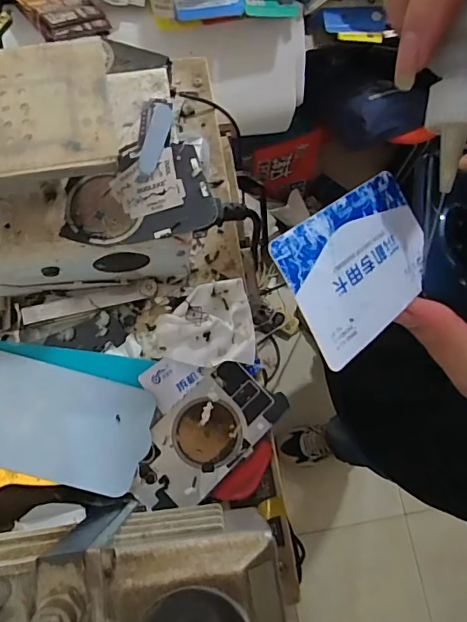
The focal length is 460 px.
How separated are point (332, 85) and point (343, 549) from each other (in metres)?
1.258

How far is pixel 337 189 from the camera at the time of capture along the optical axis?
5.355ft

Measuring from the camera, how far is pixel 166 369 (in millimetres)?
360

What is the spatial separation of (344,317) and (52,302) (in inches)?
10.23

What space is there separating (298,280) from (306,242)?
1.7 cm

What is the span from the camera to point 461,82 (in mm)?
176

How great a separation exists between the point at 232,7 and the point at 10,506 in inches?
35.15

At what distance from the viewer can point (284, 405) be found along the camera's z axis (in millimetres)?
371

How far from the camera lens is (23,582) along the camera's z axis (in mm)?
220

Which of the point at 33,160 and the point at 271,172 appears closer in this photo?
the point at 33,160

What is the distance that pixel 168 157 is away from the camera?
0.319 metres

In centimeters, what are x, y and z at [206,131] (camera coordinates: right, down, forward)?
(-2.4, -16.1, 41.6)

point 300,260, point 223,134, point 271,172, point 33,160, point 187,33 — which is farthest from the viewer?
point 271,172

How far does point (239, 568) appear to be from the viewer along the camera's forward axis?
0.217 metres

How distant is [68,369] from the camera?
0.348 m

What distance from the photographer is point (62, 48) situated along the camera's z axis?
274mm

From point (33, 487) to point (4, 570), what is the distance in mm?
90

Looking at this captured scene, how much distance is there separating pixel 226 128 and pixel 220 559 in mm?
410

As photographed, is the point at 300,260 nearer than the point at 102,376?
Yes

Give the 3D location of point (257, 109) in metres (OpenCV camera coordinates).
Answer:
(0.051, -0.432, 0.996)

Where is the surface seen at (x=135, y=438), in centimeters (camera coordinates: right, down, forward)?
(-7.2, 9.3, 33.7)

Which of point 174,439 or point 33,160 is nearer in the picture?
point 33,160

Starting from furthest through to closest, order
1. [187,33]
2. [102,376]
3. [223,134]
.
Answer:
[187,33] → [223,134] → [102,376]
